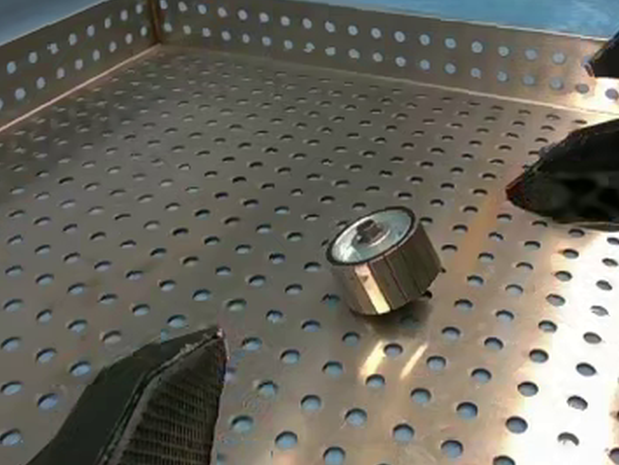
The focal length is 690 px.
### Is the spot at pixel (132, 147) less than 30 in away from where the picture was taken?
yep

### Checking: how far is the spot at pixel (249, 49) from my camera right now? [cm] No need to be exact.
About 44 cm.

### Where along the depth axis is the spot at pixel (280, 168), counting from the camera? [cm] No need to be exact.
Approximately 32 cm.

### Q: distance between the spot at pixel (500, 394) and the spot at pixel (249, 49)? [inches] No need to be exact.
I'd say 12 in.

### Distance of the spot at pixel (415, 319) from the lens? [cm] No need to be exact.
The camera is 23 cm from the spot at pixel (415, 319).

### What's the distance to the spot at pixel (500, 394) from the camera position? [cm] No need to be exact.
The depth is 20 cm.

